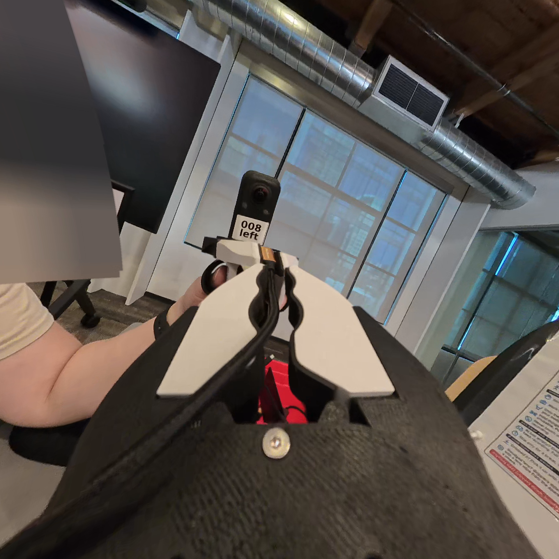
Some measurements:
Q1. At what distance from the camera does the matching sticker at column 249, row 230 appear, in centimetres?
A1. 28.3 cm

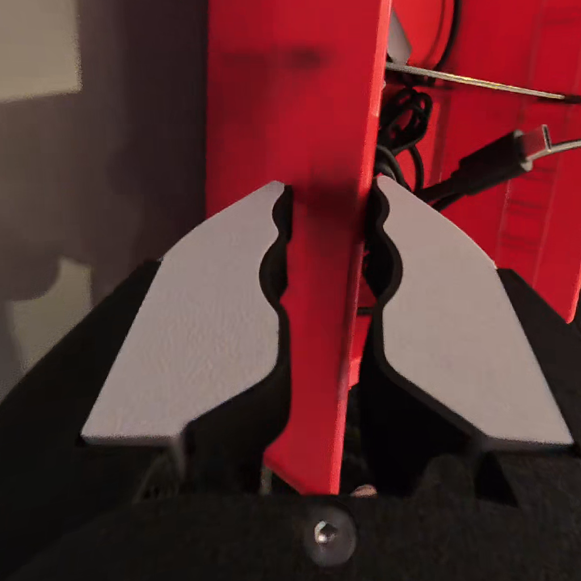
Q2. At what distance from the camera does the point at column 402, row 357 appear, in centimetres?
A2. 7.6 cm

